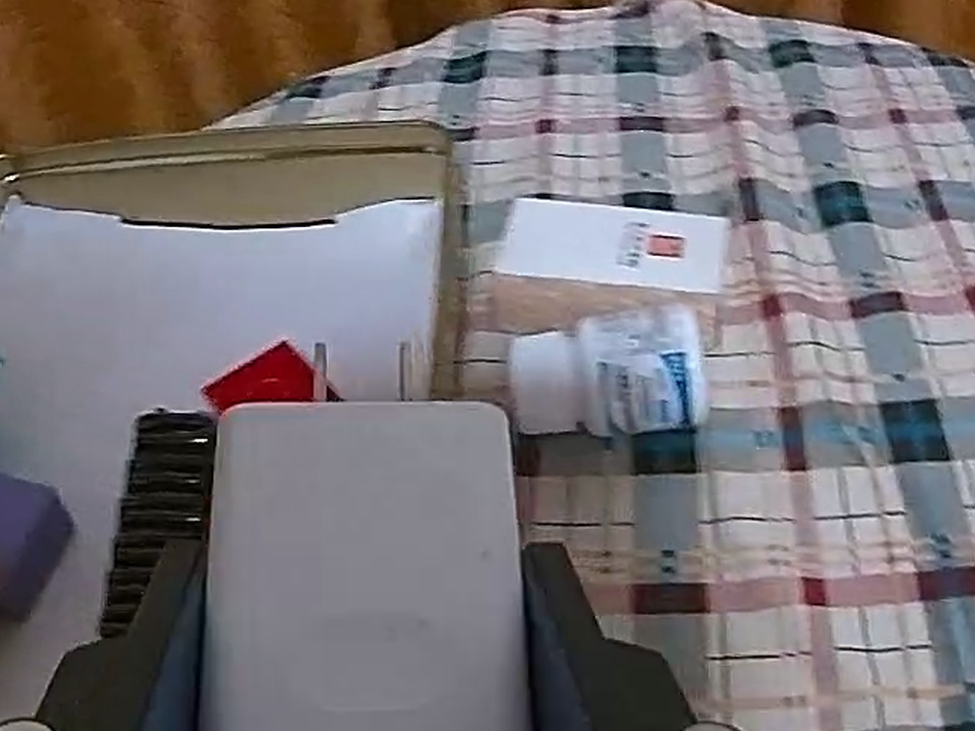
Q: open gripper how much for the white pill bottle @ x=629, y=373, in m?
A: From the image, the width of the white pill bottle @ x=629, y=373 is estimated at 0.035 m.
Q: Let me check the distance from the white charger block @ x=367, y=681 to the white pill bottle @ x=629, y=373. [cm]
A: distance from the white charger block @ x=367, y=681 to the white pill bottle @ x=629, y=373 is roughly 16.7 cm
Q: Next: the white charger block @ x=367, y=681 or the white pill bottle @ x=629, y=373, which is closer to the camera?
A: For the white charger block @ x=367, y=681 versus the white pill bottle @ x=629, y=373, closer to the camera is the white charger block.
